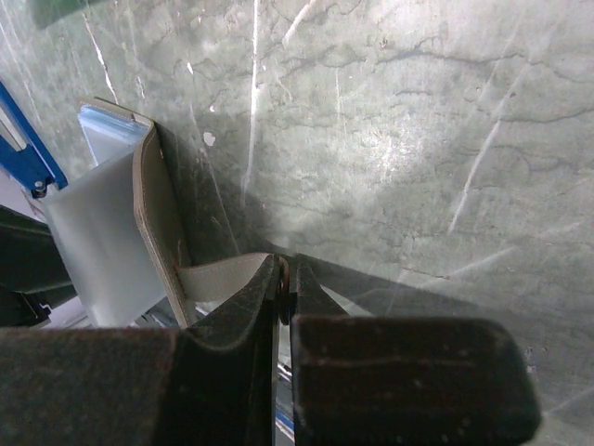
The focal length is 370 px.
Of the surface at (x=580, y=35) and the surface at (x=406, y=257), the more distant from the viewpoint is the surface at (x=406, y=257).
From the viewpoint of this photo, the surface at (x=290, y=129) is 0.121 m away.
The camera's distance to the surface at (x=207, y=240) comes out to 0.205 m.
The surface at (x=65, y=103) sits 0.265 m from the camera.
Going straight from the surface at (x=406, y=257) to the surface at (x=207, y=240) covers 0.126 m.
